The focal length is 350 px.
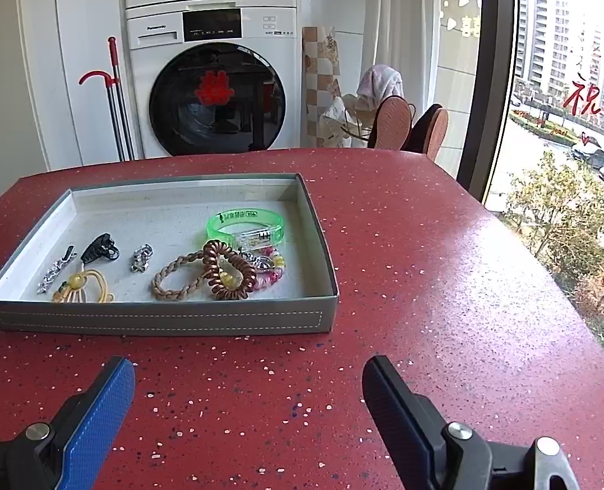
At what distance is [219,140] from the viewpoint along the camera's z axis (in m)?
1.216

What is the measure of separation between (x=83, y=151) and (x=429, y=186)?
123.2 cm

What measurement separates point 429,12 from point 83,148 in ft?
4.348

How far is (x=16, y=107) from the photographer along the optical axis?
692mm

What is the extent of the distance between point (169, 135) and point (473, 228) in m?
1.105

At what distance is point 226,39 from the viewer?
1.011 meters

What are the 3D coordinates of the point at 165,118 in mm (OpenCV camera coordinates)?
(-476, -467, 1119)

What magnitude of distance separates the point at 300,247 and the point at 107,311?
18.2 cm

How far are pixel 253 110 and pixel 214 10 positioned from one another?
39.8 centimetres

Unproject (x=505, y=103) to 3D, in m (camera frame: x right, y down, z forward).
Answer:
(0.636, -0.434, 0.863)

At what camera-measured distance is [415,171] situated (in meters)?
0.528

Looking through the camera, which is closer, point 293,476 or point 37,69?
point 293,476

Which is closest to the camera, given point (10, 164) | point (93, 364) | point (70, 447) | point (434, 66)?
point (70, 447)

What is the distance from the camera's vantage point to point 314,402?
0.200 meters

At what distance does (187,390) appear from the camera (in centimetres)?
19.6

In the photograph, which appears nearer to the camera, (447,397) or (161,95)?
(447,397)

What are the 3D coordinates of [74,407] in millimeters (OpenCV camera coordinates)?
(-57, 42, 67)

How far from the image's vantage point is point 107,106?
1.048 metres

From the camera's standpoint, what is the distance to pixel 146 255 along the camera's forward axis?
0.952ft

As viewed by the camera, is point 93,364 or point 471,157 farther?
point 471,157

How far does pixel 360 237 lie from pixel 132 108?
1.086 m

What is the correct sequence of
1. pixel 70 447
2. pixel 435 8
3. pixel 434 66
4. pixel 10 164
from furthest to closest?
pixel 434 66
pixel 435 8
pixel 10 164
pixel 70 447

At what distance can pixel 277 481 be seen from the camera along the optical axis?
154 mm
